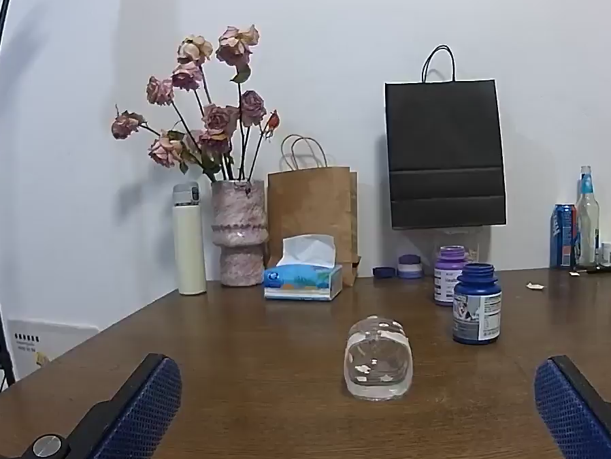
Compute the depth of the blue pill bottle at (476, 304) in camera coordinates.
50.5 cm
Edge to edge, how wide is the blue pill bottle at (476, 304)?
6.3 cm
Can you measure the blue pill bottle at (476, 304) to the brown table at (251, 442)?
32.0 cm
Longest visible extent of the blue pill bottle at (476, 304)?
10.5 cm
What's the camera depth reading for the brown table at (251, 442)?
30.4 cm
